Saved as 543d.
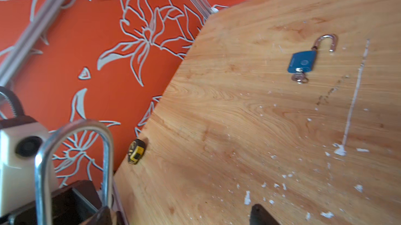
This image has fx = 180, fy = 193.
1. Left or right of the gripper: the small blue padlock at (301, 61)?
Should be right.
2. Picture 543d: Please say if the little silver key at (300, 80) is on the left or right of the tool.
That's right.
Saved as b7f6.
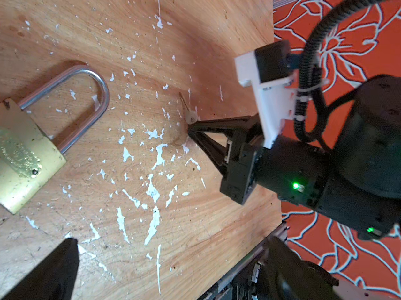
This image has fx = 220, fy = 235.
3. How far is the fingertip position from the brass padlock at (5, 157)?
Looks like 11.3 centimetres.
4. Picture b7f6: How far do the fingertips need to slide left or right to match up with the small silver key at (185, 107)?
I'd say 2.5 centimetres to the right.
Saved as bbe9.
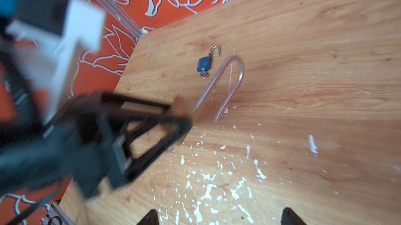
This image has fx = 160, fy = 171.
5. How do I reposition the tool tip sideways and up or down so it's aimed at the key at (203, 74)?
3.9 centimetres to the left and 1.1 centimetres up.
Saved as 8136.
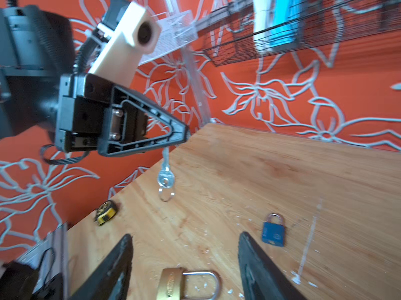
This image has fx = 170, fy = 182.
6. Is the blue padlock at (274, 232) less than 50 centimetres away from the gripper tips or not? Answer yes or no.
yes
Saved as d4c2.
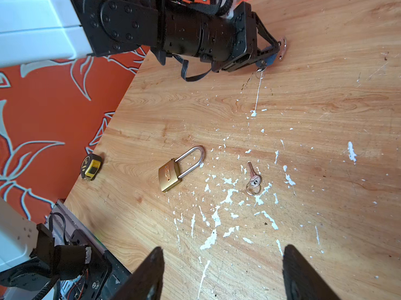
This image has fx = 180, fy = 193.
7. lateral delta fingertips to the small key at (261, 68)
Around 7.9 centimetres to the right.
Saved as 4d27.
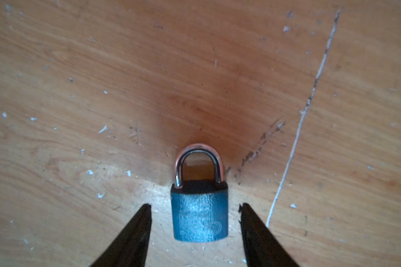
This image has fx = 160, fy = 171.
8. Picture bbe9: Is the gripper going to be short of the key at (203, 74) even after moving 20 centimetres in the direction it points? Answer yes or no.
yes
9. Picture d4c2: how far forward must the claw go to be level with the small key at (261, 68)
Looks like 32.7 centimetres.
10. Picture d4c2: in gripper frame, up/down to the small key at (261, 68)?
Looks like 6.2 centimetres up.
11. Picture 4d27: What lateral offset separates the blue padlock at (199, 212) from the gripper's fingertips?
Best guess: 0.4 centimetres to the right.
